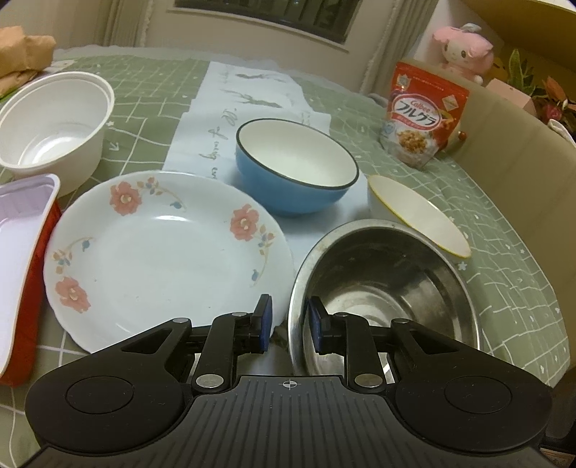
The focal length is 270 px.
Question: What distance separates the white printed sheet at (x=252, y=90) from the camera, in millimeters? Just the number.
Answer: 621

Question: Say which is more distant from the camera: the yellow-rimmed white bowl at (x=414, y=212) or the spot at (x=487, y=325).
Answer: yellow-rimmed white bowl at (x=414, y=212)

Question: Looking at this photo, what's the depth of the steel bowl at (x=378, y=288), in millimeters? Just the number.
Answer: 207

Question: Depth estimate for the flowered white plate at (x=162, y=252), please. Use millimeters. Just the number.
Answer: 204

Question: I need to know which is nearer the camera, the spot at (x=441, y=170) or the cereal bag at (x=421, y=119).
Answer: cereal bag at (x=421, y=119)

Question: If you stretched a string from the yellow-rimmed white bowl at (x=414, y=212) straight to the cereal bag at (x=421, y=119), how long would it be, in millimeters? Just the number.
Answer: 378

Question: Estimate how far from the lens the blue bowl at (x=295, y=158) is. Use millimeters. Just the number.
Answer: 338

